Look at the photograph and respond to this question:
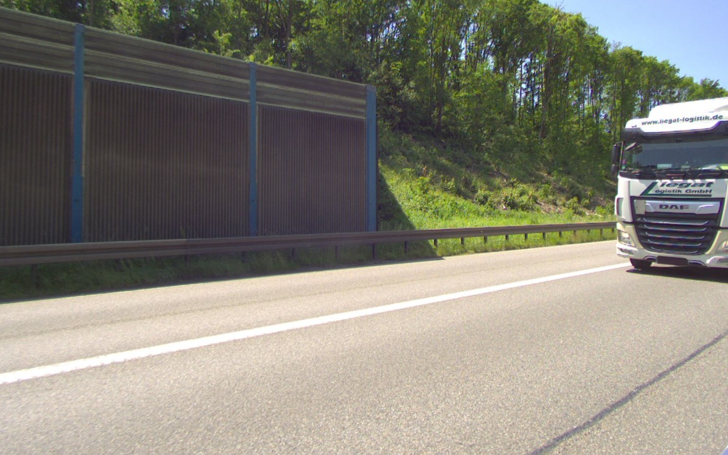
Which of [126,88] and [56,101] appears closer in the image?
[56,101]

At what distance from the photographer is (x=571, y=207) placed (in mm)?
42990

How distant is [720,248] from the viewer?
10.3 metres

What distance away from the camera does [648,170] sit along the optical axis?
11.3 meters

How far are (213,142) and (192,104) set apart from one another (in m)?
0.95

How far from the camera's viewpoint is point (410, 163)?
39.9m

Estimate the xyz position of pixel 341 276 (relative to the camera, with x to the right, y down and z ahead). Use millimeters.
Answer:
(-464, 940, 10065)

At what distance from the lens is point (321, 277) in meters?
9.90

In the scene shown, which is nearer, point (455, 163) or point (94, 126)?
point (94, 126)

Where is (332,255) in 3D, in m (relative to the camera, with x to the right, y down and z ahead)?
(-0.80, 0.68, 12.51)

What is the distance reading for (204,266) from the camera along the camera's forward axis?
9976 mm

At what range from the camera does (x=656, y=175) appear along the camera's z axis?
1107cm

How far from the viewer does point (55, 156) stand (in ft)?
30.8

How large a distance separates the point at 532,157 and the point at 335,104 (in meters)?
52.7

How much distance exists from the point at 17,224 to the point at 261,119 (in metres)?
5.75

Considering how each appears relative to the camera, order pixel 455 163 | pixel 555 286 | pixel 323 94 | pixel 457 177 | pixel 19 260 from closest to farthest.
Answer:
pixel 19 260 → pixel 555 286 → pixel 323 94 → pixel 457 177 → pixel 455 163

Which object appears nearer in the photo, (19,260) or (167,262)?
(19,260)

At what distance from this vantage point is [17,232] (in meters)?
9.00

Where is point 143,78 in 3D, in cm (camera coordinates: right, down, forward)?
(-480, -311, 1051)

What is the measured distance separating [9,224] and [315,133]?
7.35 m

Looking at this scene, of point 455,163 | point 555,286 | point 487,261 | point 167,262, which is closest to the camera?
point 555,286

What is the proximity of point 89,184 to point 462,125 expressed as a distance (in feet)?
190

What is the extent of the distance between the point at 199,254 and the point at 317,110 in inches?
206
